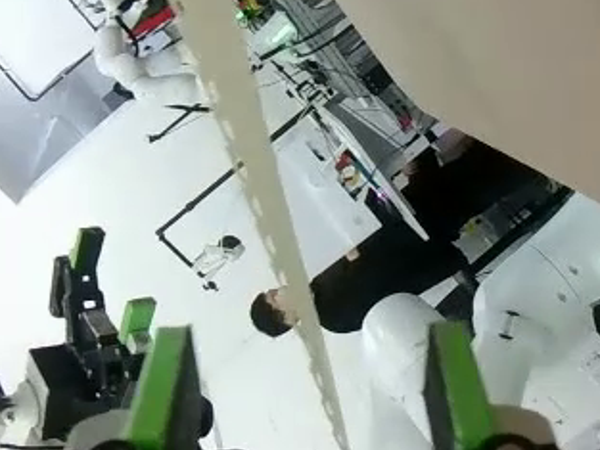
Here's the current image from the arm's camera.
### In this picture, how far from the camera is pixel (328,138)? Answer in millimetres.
2679 mm

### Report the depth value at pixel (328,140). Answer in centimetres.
267.8 cm

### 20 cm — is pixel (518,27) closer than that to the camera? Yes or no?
no

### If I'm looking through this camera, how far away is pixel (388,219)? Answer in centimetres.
259.1 cm

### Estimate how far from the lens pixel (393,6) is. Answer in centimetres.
62.0 cm

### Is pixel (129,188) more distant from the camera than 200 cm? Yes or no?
yes

